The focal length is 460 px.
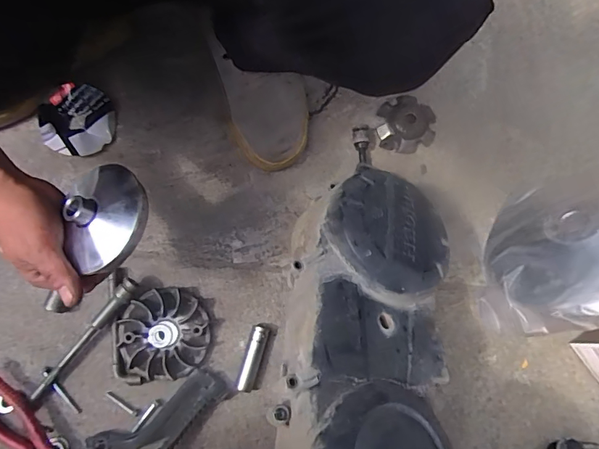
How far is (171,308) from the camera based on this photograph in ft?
1.824

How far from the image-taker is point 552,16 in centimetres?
68.4

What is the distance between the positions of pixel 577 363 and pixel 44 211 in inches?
24.77

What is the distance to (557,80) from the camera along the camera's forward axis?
67.4 centimetres

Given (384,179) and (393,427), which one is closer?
(393,427)

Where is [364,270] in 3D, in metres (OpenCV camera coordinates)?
(0.061, 0.044, 0.449)

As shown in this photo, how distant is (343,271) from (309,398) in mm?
123

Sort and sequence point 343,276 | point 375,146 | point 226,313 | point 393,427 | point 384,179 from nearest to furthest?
point 393,427 → point 343,276 → point 384,179 → point 226,313 → point 375,146

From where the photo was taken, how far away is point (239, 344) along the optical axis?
56.9cm

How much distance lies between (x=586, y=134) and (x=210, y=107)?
1.693 ft

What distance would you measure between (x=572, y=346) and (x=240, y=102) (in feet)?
1.679

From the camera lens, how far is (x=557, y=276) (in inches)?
10.98

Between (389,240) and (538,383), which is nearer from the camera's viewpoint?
(389,240)

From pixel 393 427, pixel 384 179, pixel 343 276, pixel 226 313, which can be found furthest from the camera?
pixel 226 313

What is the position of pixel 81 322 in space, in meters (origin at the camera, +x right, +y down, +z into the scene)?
(-0.270, 0.122, 0.557)

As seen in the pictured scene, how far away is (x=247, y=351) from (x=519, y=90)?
1.680 feet

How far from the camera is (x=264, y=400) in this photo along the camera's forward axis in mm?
561

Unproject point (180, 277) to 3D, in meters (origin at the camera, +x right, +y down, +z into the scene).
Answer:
(-0.152, 0.068, 0.580)

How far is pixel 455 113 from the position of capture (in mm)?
651

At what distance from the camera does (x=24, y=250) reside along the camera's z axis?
378 millimetres

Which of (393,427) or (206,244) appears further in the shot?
(206,244)

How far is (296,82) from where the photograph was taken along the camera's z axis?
624mm

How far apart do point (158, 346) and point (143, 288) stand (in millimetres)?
72
